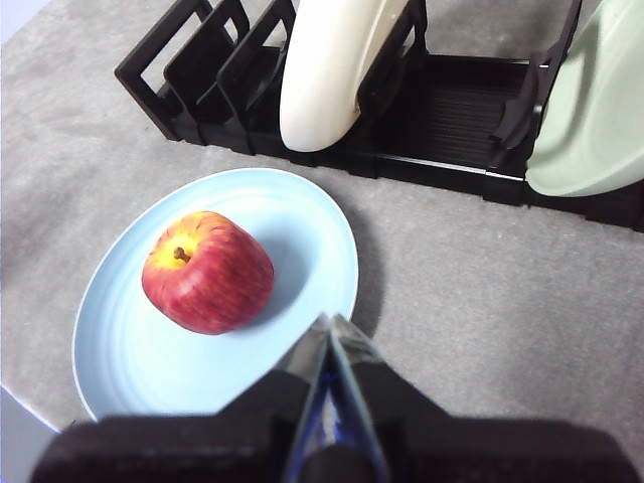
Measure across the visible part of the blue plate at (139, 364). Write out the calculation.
Real span ≈ 20.1 cm
Edge pixels: (76, 385), (333, 202)
Apparent span = sqrt((333 - 76)^2 + (385 - 202)^2) = 315 px
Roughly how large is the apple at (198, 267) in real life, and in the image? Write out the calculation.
Real span ≈ 7.4 cm
Edge pixels: (159, 238), (258, 312)
Apparent span = sqrt((258 - 159)^2 + (312 - 238)^2) = 124 px
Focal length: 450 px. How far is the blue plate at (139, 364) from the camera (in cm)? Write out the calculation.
Depth = focal length * real span / apparent span = 450 * 20.1 / 315 = 28.7 cm
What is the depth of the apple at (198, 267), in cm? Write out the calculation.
Depth = focal length * real span / apparent span = 450 * 7.4 / 124 = 26.9 cm
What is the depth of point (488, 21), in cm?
39.1
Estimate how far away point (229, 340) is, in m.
0.296
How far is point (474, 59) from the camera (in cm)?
34.1
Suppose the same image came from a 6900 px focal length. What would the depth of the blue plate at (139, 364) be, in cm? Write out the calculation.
Depth = focal length * real span / apparent span = 6900 * 20.1 / 315 = 440.3 cm
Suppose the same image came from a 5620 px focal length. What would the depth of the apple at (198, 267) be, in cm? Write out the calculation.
Depth = focal length * real span / apparent span = 5620 * 7.4 / 124 = 335.4 cm
